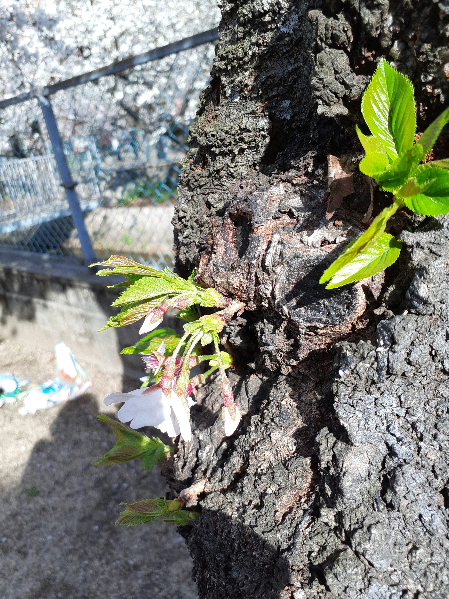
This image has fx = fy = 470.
how long the pink flower stem located at (224, 380) in real life
A) 3.7 centimetres B) 6.6 centimetres
Answer:
A)
How far away does the flower petal located at (181, 417) sit from the point where this was shot?
A) 18.2 centimetres B) 27.1 centimetres
Answer:
A)
What's the span of the white cherry blossom along its longest direction?
A) 1.0 centimetres B) 1.9 centimetres C) 0.6 centimetres D) 3.3 centimetres
Answer:
D)
